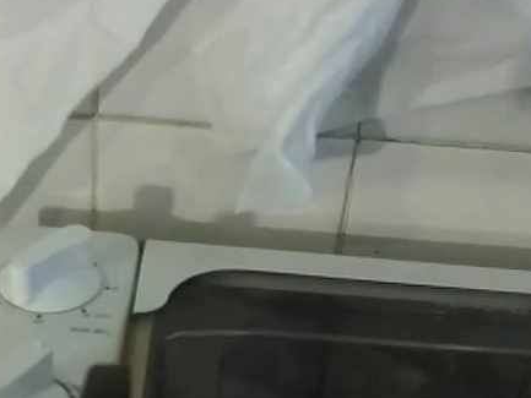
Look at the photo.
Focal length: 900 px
* **the round white knob @ x=49, y=279 camera distance (cm):** 36.7
* **object width the round white knob @ x=49, y=279 (cm):** 4.0
